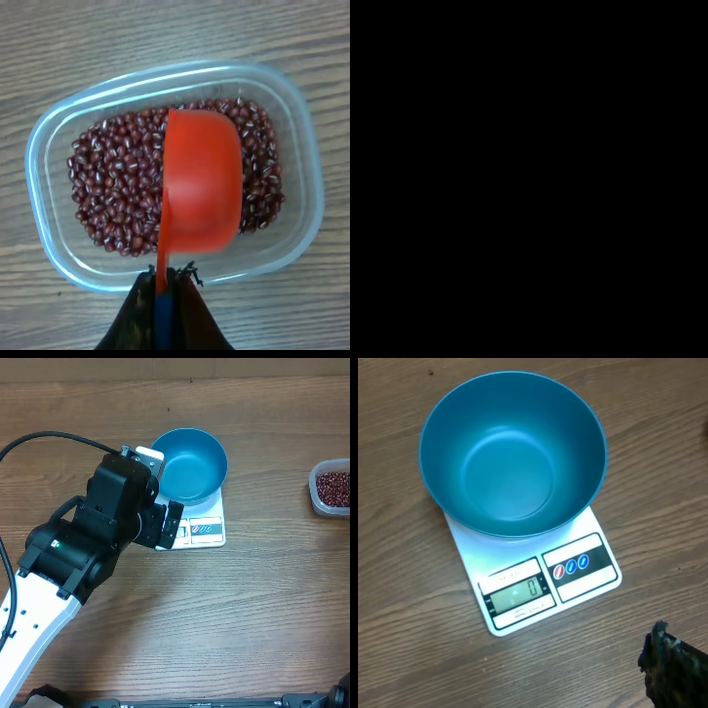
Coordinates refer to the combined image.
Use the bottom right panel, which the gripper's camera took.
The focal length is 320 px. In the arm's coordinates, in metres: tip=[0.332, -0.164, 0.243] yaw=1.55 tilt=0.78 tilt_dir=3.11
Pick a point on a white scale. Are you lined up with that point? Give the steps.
White scale: at (524, 592)
Where the gripper would land if lowered straight down: (492, 640)
Offset right in the image ≈ 0.033 m
Offset up in the image ≈ 0.049 m
Image right, in the arm's axes = (cos(yaw), sin(yaw)) = (cos(1.55), sin(1.55)) = (0.021, 1.000)
Image up, in the arm's axes = (-sin(yaw), cos(yaw)) = (-1.000, 0.021)
Move = offset right * image right + offset up * image up = 0.033 * (0.021, 1.000) + 0.049 * (-1.000, 0.021) = (-0.048, 0.034) m
Goal = tip + move = (0.332, -0.164) + (-0.048, 0.034) = (0.284, -0.130) m
Length of the move = sqrt((-0.048)^2 + 0.034^2) = 0.059 m
Lined up (within 0.02 m)? 0.059 >= 0.02, so no
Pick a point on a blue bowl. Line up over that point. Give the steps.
Blue bowl: at (512, 450)
Where the gripper would land if lowered straight down: (492, 640)
Offset right in the image ≈ 0.019 m
Offset up in the image ≈ 0.202 m
Image right, in the arm's axes = (cos(yaw), sin(yaw)) = (cos(1.55), sin(1.55)) = (0.021, 1.000)
Image up, in the arm's axes = (-sin(yaw), cos(yaw)) = (-1.000, 0.021)
Move = offset right * image right + offset up * image up = 0.019 * (0.021, 1.000) + 0.202 * (-1.000, 0.021) = (-0.202, 0.023) m
Goal = tip + move = (0.332, -0.164) + (-0.202, 0.023) = (0.130, -0.141) m
Length of the move = sqrt((-0.202)^2 + 0.023^2) = 0.203 m
Lined up already (within 0.02 m)? 0.203 >= 0.02, so no
